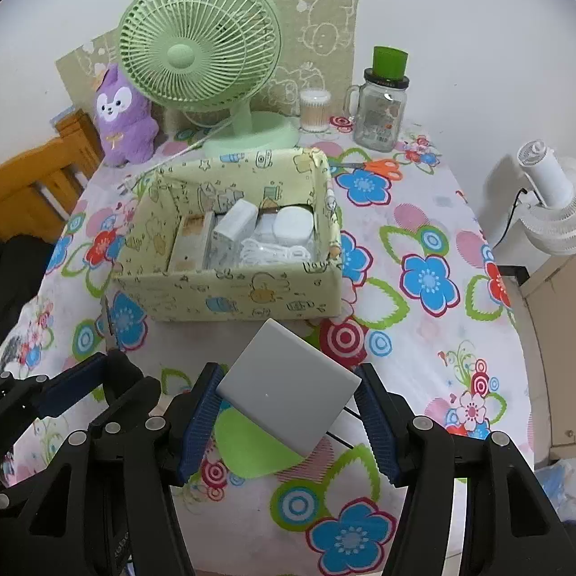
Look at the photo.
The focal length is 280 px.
Which direction, right or left from the camera's perspective, does the green lid travel if someone pushes it directly toward the white block at 282,384? Answer in JSON. -> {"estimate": "left"}
Suppose wrapping paper unrolled sideways across the frame reached the white block at 282,384 first and the green lid second. Which edge, right or left, did it start at? Answer in JSON. -> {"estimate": "left"}
Which of the white block at 282,384 or the green lid sits with a smaller gap to the image's upper border? Answer in JSON. -> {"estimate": "the green lid"}
If the photo were flipped upside down, which of the green lid or the white block at 282,384 would end up nearer the bottom edge? Answer in JSON. -> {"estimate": "the green lid"}
